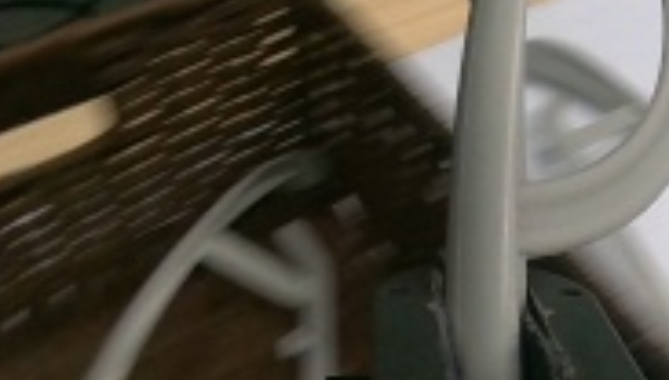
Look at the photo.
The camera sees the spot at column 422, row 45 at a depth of 51 cm.
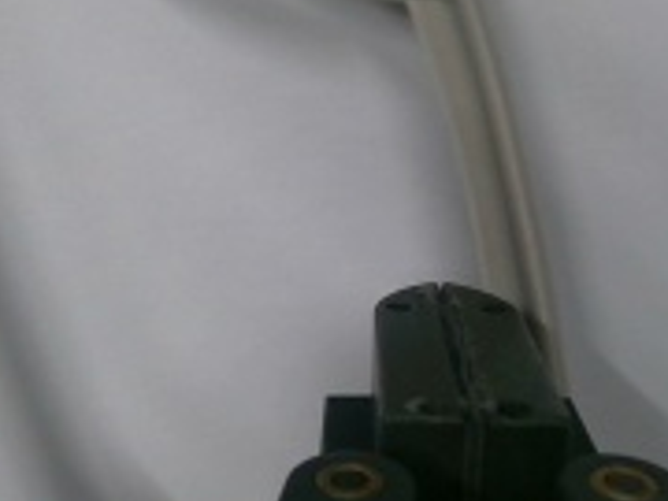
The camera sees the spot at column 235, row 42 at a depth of 13 cm.
